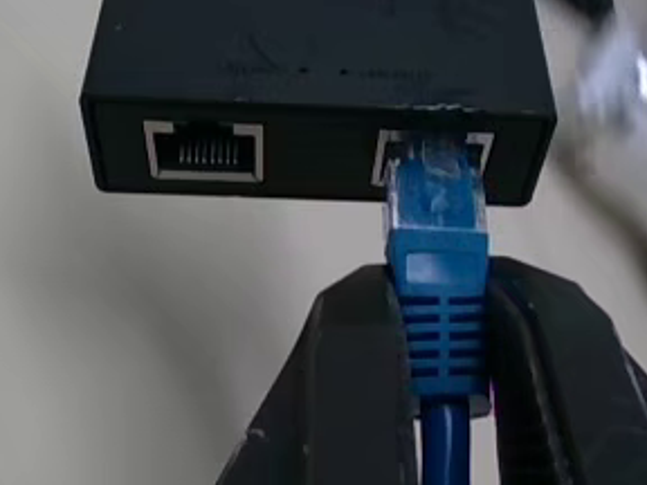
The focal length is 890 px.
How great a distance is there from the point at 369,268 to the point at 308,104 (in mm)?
22

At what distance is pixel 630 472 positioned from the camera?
6.4 centimetres

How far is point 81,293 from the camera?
6.80 inches

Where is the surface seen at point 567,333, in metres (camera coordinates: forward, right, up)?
(0.077, 0.021, -0.008)

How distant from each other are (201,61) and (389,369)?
0.05m

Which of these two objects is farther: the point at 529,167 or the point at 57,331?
the point at 57,331

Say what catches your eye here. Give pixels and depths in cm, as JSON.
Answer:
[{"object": "small black box", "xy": [313, 10], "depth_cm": 11.3}]

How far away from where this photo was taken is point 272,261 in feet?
0.67

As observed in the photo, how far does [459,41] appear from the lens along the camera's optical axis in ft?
0.37

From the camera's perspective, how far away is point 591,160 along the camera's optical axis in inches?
12.98

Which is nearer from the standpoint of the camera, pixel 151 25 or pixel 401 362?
pixel 401 362

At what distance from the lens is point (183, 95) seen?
104 mm

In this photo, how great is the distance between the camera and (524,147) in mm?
110

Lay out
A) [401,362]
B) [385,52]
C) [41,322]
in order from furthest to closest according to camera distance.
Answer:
1. [41,322]
2. [385,52]
3. [401,362]

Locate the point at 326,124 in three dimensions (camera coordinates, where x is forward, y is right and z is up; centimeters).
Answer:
(10.7, 0.1, 1.4)

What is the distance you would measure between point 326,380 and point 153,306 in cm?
11.4

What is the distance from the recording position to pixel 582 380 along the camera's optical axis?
71 mm

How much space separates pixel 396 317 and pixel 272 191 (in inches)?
1.57
